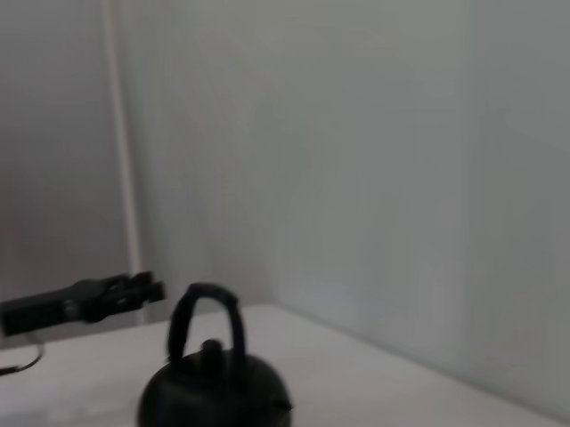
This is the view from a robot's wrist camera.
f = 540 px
[request] what depth is the teapot near (214,383) at
Round it.
[reply] approximately 43 cm
[request] what depth is pixel (321,305) at
Round it.
[reply] approximately 84 cm
[request] what depth is pixel (146,60) at
Round it.
[reply] approximately 130 cm
[request] what depth is pixel (407,31) at
Round it.
[reply] approximately 60 cm
